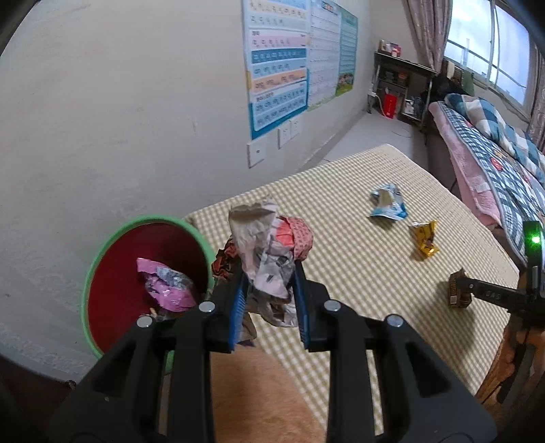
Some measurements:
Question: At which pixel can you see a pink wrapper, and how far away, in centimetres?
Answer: (167, 289), 32 centimeters

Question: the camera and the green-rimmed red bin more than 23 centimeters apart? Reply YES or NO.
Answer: YES.

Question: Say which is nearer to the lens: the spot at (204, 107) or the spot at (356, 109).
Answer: The spot at (204, 107).

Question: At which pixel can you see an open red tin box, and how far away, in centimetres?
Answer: I don't see the open red tin box anywhere in the frame.

